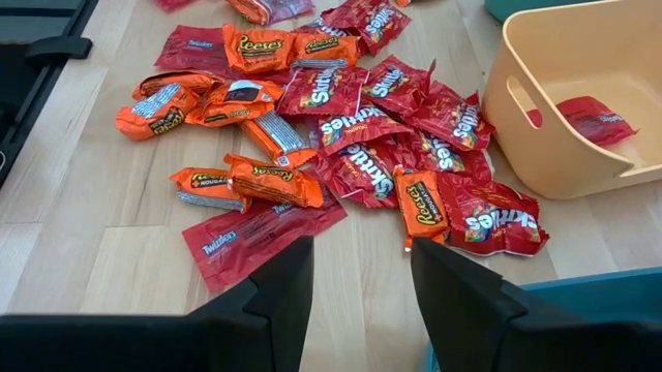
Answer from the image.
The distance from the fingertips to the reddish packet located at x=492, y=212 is 168 mm.
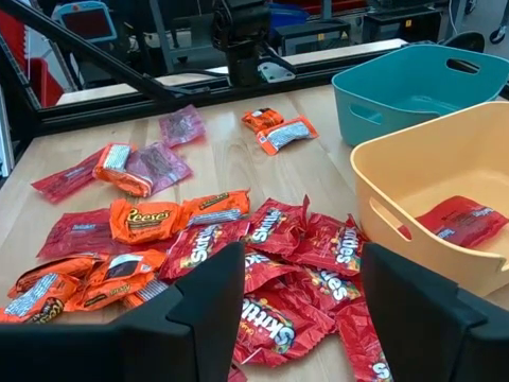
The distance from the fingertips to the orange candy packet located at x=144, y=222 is 271 mm.
